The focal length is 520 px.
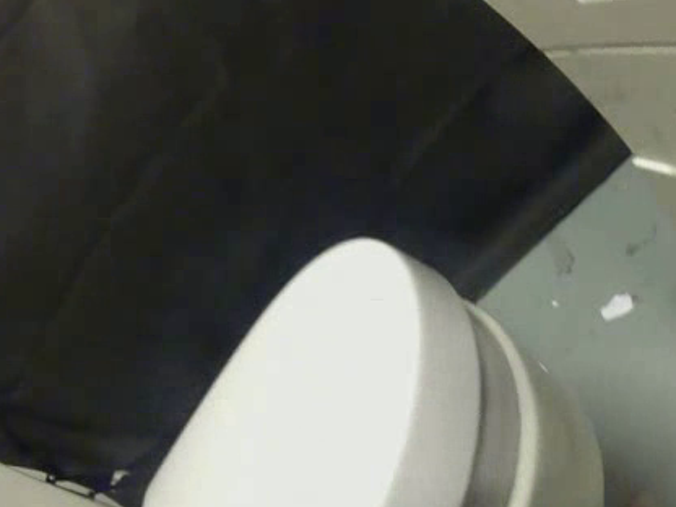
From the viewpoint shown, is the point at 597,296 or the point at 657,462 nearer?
the point at 657,462

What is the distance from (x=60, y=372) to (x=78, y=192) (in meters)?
0.621

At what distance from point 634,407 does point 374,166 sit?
0.819m

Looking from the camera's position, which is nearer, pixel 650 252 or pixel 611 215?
pixel 650 252

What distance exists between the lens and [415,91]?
45.08 inches

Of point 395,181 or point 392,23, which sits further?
point 395,181

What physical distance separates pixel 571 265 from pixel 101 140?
3.576 ft

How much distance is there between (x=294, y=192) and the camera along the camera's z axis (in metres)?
1.213

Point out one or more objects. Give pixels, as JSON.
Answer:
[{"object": "toilet bowl", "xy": [553, 468]}, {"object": "toilet lid", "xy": [316, 450]}]

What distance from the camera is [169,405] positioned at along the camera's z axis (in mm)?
1449

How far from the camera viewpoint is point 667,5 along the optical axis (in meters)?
0.215

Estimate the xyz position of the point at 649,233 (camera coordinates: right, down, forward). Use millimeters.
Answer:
(662, -76, 975)

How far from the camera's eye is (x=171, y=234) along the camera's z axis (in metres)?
1.194

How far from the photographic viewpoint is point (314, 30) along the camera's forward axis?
102.8 cm

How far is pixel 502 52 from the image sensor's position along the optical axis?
111.9 centimetres

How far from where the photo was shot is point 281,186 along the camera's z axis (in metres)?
1.200

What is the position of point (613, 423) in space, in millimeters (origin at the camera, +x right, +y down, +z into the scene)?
(463, 301, 735)

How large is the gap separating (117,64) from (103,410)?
1.125 metres
